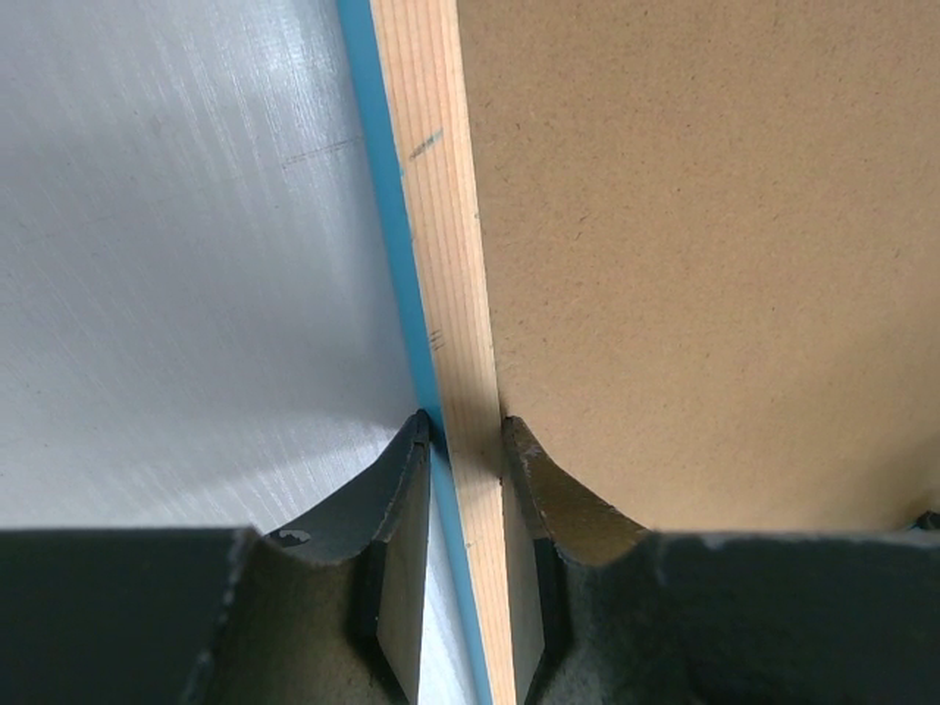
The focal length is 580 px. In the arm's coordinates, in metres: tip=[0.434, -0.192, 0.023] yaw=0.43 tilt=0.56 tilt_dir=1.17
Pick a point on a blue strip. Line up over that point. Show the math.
Blue strip: at (370, 87)
Where the gripper would land: (467, 427)
Error right in the image: about -0.019 m
Error up in the image: about 0.081 m
Image right, in the arm's axes = (cos(yaw), sin(yaw)) = (cos(0.43), sin(0.43)) = (0.909, 0.417)
Image up, in the arm's axes = (-sin(yaw), cos(yaw)) = (-0.417, 0.909)
Move = error right * image right + error up * image up = -0.019 * (0.909, 0.417) + 0.081 * (-0.417, 0.909) = (-0.051, 0.066) m
Goal = tip + move = (0.434, -0.192) + (-0.051, 0.066) = (0.383, -0.126) m
Distance to move = sqrt((-0.051)^2 + 0.066^2) = 0.083 m
Lined up already (within 0.02 m)? 0.083 >= 0.02, so no
